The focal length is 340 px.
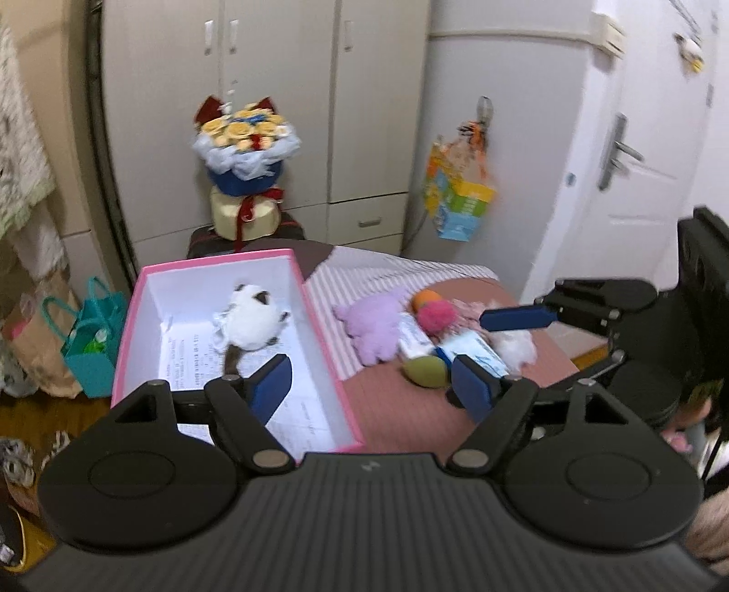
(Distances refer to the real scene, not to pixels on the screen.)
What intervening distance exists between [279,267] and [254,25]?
767 mm

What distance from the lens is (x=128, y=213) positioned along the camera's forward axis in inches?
32.45

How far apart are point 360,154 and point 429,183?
0.872 ft

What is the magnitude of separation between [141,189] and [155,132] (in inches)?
6.95

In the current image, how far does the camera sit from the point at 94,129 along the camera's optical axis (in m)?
0.505

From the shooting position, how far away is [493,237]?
931mm

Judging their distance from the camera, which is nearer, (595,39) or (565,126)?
(595,39)

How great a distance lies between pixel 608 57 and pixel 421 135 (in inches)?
30.56

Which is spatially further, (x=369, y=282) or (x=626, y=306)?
(x=369, y=282)

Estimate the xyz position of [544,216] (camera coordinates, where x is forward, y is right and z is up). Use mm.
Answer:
(747, 434, 160)

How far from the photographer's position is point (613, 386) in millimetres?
126

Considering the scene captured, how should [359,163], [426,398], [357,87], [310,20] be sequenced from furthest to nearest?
1. [359,163]
2. [357,87]
3. [310,20]
4. [426,398]

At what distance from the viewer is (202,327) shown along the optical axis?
433 millimetres

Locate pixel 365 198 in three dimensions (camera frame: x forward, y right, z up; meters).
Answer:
(1.227, -0.010, 0.304)

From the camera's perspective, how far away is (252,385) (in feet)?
0.346

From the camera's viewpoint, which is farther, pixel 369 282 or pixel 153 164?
pixel 153 164

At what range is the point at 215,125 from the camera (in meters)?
0.666

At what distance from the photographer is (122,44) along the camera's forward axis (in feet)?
1.784

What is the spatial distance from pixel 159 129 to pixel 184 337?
68.5 centimetres

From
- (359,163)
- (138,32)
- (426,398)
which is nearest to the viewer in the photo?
(426,398)

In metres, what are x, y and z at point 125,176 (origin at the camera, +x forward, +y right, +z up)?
(0.763, -0.697, 0.301)

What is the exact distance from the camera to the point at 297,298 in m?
0.399

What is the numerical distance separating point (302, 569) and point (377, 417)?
34.9 cm
